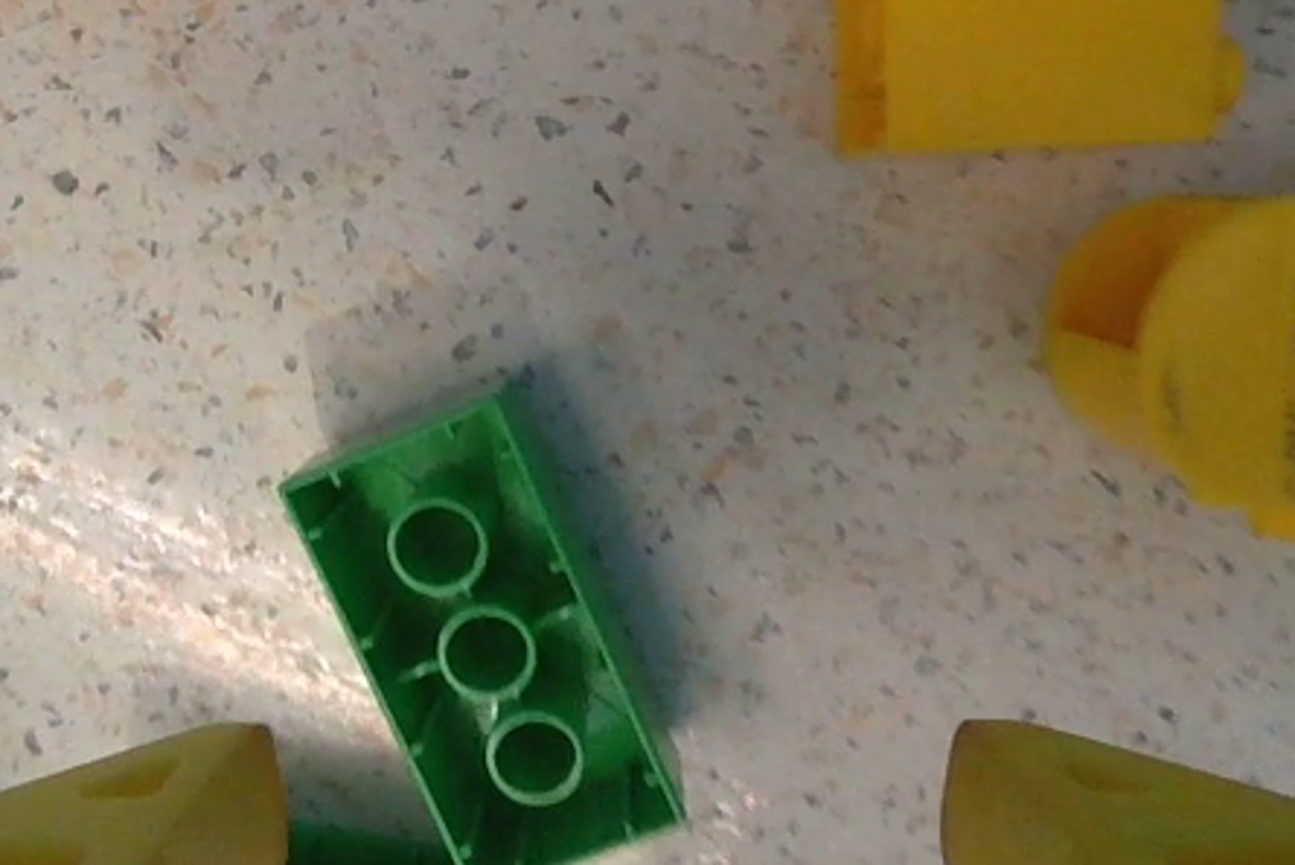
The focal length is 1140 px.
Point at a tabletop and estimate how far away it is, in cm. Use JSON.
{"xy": [97, 231], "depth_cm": 16.5}
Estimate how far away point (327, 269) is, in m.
0.17
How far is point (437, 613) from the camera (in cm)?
16.4
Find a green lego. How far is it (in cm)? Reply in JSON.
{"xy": [484, 642], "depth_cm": 15.7}
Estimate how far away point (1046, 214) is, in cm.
16.3
